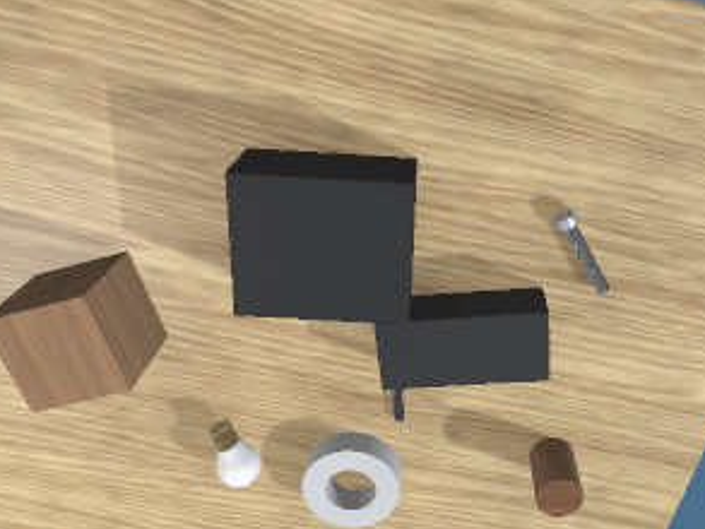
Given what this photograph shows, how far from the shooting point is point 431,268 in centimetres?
42.8

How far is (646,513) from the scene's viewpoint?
19.03 inches

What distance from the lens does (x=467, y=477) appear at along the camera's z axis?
19.17 inches

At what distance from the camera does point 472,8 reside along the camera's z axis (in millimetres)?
367

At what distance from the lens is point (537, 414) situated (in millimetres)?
461

